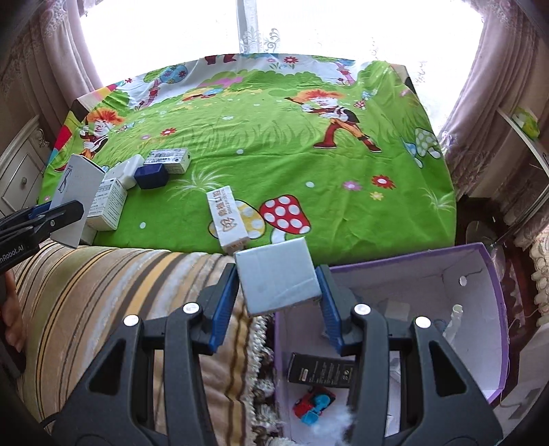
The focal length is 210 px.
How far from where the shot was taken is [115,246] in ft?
0.728

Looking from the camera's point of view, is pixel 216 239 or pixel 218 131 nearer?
pixel 216 239

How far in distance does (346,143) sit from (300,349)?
0.319 meters

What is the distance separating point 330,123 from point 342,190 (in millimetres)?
166

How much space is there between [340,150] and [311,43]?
511 millimetres

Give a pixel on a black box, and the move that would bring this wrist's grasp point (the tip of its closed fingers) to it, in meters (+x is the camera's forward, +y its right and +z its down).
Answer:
(321, 373), offset (0.063, 0.050, 0.153)

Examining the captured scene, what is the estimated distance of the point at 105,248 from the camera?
0.185 meters

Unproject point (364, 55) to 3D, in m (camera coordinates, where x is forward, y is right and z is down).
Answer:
(0.538, 0.302, -0.551)

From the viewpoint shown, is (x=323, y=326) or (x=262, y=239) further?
(x=323, y=326)

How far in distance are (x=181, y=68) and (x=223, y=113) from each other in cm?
37.2

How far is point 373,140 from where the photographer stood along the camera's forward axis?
331 mm

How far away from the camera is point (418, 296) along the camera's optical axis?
0.267 meters

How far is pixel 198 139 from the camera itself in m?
0.343

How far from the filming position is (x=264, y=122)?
364 mm

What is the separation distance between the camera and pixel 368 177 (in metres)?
0.279

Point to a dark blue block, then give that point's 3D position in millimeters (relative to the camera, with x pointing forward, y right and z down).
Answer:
(151, 175), at (261, -182, -53)

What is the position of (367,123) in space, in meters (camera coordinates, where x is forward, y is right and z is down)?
(0.368, 0.179, -0.178)

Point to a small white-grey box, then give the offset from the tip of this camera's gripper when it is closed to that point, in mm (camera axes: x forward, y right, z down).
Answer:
[277, 276], offset (-25, -1, -4)

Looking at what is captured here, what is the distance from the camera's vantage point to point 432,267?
241 mm

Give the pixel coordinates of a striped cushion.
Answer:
(102,292)

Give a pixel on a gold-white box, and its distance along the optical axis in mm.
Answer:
[229,219], 223 mm

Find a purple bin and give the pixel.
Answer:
[493,309]

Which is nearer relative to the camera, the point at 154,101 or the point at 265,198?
the point at 265,198
